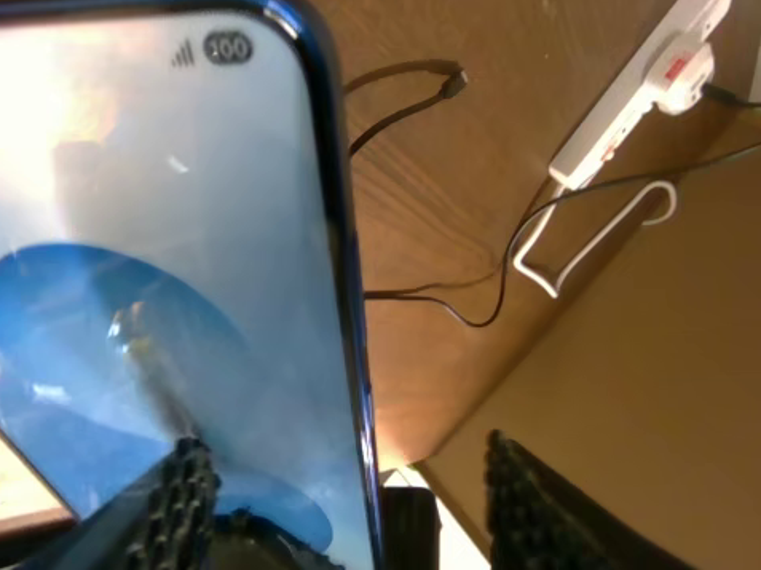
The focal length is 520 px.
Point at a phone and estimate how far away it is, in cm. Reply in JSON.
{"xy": [99, 227], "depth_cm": 6.6}
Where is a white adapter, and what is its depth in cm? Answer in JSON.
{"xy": [662, 77], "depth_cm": 44.0}
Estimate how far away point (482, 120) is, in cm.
38.3
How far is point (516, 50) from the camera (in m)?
0.35
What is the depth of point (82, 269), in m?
0.07
